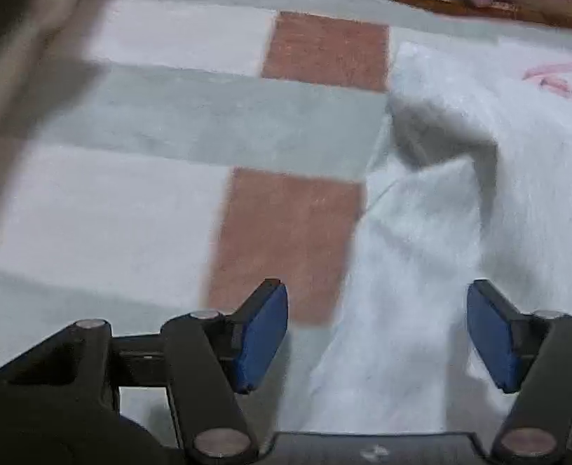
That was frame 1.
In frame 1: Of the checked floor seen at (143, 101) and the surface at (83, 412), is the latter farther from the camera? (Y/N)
N.
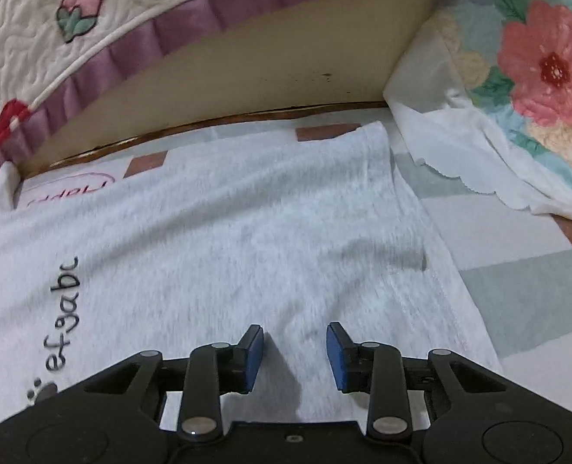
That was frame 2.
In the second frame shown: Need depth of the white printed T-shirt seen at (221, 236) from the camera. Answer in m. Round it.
Approx. 0.22m.
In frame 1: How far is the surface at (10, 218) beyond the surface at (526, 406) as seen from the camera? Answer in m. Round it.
Approx. 0.14m.
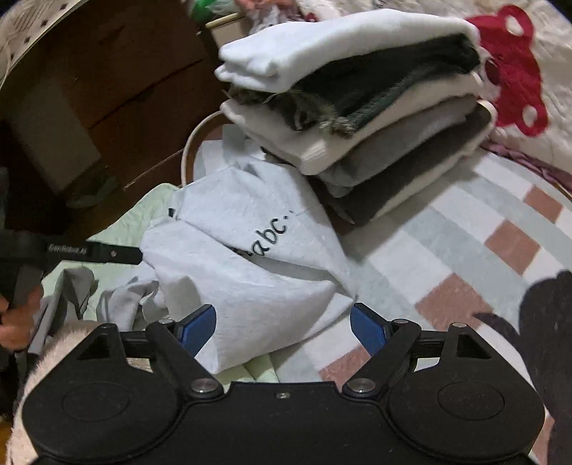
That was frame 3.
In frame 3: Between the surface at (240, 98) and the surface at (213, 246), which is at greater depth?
The surface at (240, 98).
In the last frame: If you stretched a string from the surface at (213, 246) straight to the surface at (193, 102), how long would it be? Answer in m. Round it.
Approx. 0.46m.
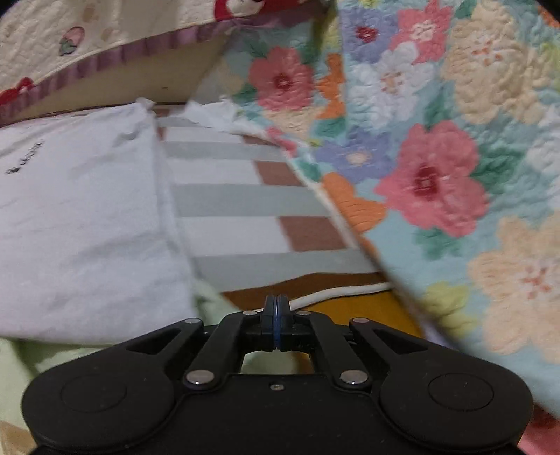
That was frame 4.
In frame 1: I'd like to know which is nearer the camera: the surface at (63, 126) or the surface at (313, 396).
The surface at (313, 396).
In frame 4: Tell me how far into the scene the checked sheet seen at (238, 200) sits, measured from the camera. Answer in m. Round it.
Approx. 0.30m.
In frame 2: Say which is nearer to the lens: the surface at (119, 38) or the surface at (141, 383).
The surface at (141, 383).
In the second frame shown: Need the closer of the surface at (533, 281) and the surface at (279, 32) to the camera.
The surface at (533, 281).
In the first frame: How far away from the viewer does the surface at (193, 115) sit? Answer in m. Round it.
Approx. 0.24m.
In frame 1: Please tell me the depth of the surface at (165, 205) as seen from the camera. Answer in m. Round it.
Approx. 0.21m.
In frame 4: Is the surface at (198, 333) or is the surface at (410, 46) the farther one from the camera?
The surface at (410, 46).
